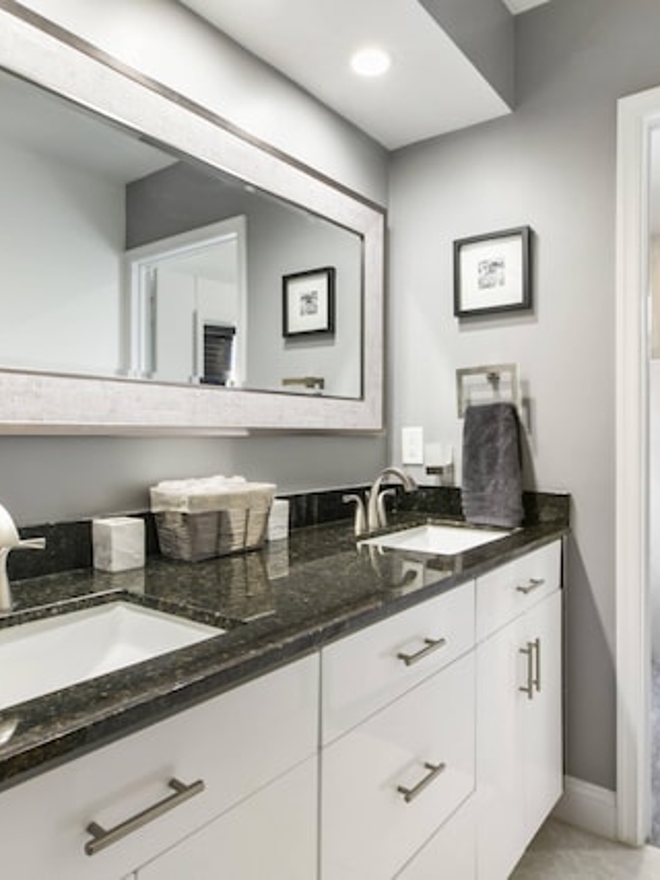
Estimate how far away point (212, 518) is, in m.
1.460
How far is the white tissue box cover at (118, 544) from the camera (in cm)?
134.6
